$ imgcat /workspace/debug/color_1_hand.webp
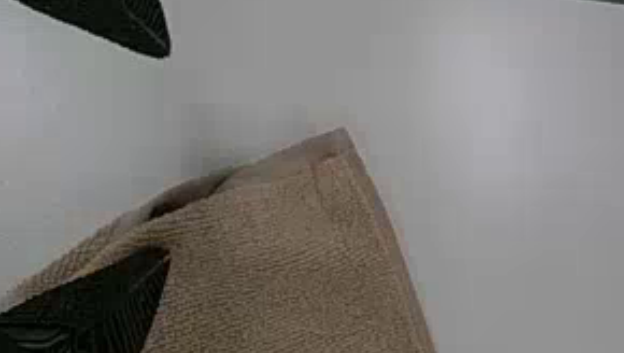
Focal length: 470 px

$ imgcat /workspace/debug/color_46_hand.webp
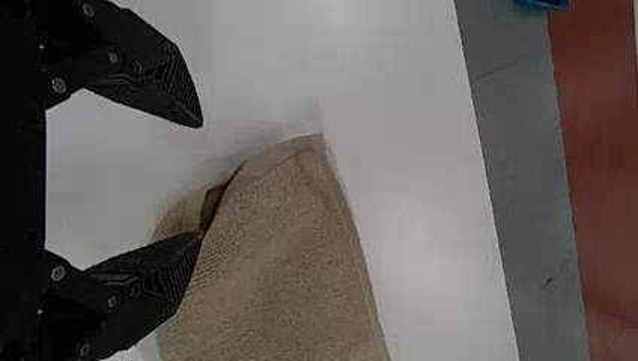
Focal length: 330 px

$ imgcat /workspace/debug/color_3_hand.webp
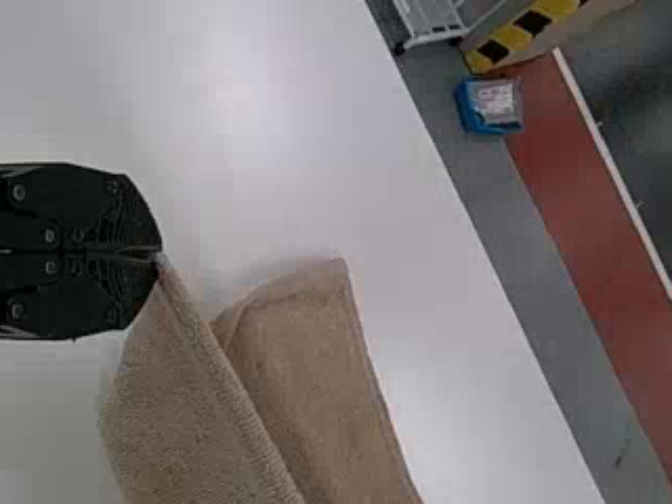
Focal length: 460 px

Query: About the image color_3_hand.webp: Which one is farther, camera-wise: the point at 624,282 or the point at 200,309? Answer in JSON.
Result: {"value": "point at 624,282"}
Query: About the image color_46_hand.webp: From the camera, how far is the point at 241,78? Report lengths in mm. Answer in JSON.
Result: {"value_mm": 248}
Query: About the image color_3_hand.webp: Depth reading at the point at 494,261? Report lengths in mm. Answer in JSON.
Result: {"value_mm": 1842}
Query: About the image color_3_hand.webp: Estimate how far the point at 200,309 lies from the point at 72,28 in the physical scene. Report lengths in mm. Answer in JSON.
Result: {"value_mm": 207}
